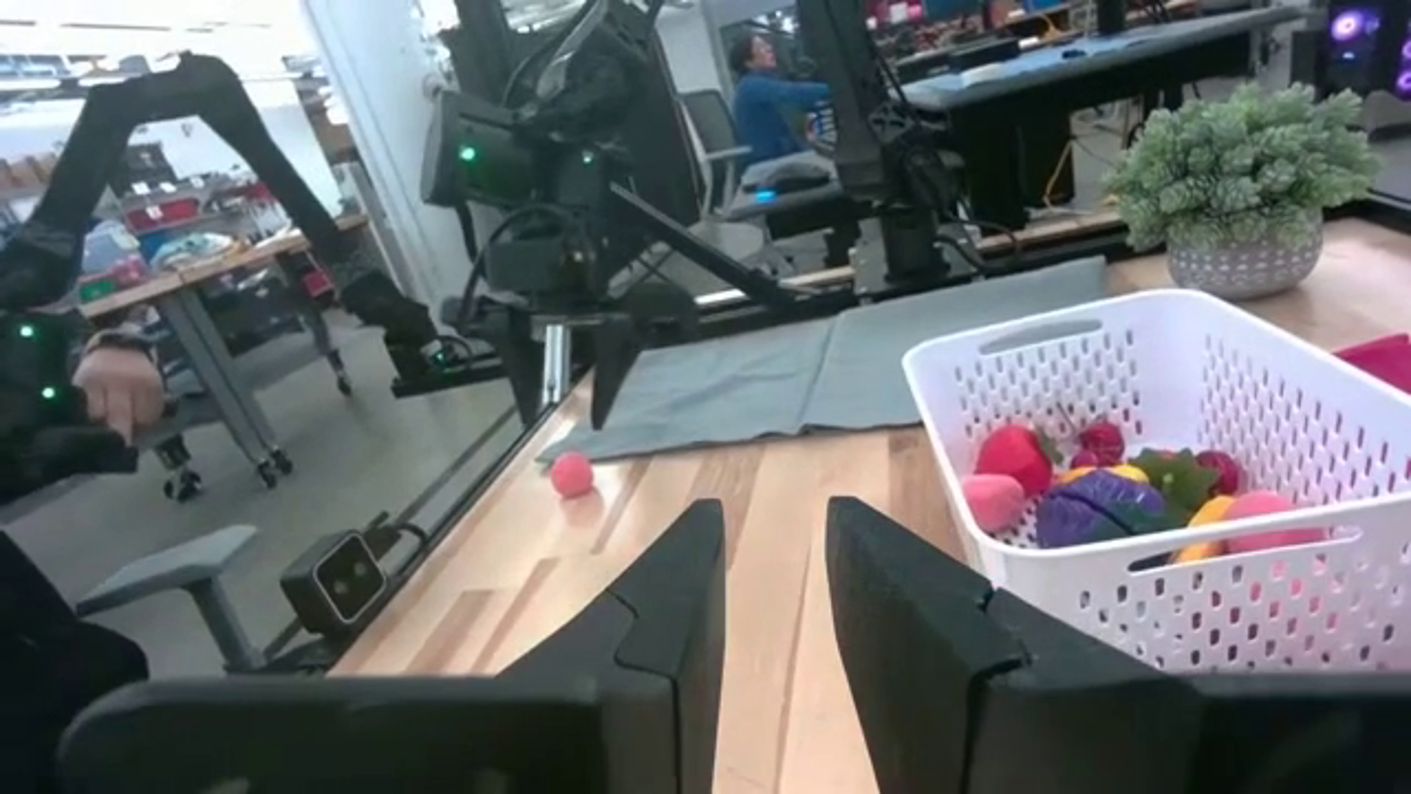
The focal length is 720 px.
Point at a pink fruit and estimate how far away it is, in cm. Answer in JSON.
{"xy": [997, 499], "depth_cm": 34.9}
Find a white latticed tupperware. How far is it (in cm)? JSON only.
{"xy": [1158, 360], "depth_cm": 36.9}
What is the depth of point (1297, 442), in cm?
28.7
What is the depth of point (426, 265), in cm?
377.7
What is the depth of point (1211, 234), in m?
0.492
